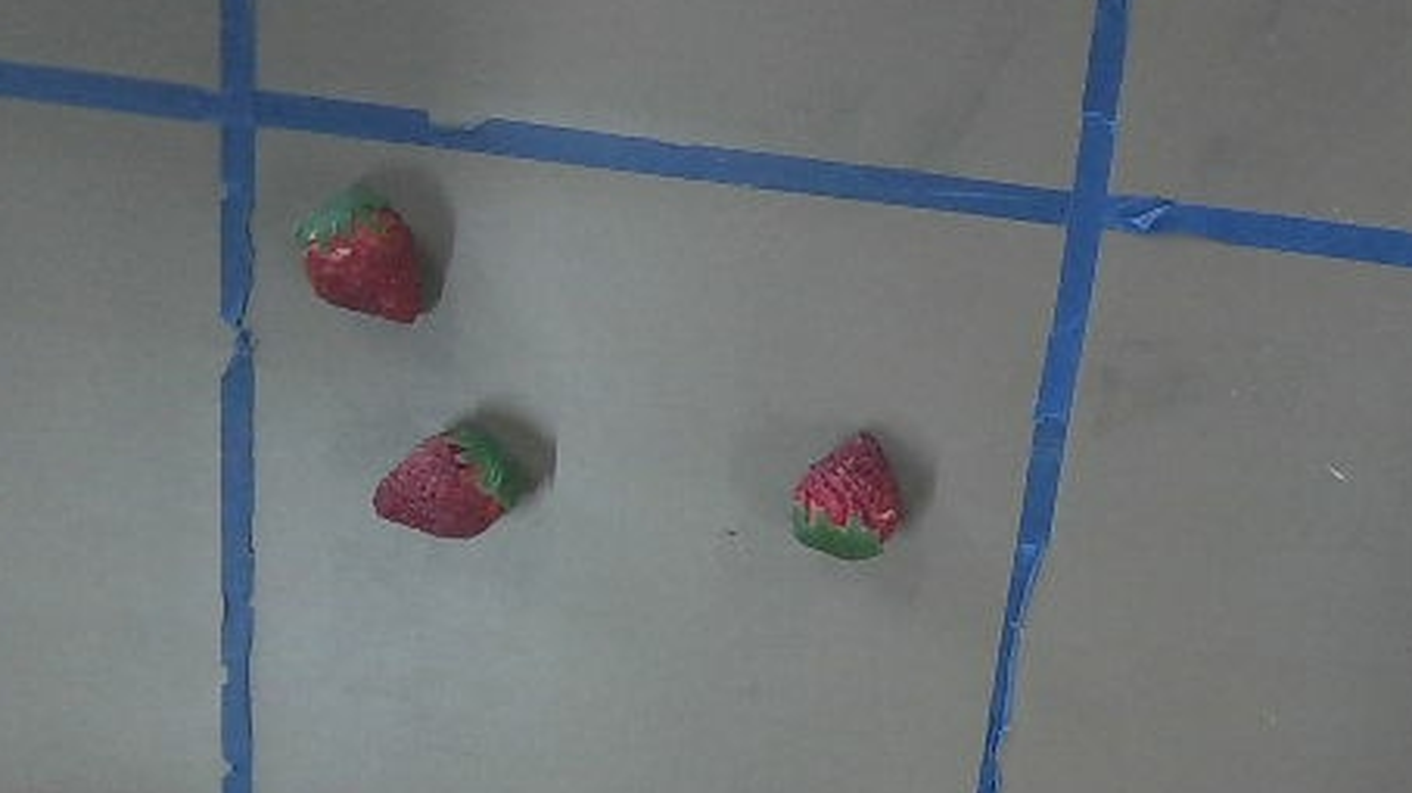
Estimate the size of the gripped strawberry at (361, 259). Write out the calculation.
Real span ~ 3.5 cm
Edge pixels: (332, 200), (392, 319)
Span in pixels = sqrt((392 - 332)**2 + (319 - 200)**2) = 133 px
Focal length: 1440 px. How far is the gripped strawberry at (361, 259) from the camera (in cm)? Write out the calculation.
Distance = focal length * real span / span in pixels = 1440 * 3.5 / 133 = 37.9 cm
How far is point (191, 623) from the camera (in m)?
0.448
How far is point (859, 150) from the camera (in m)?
0.408
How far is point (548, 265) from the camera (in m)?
0.418
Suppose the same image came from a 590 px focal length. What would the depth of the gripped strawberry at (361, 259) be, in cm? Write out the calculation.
Distance = focal length * real span / span in pixels = 590 * 3.5 / 133 = 15.5 cm
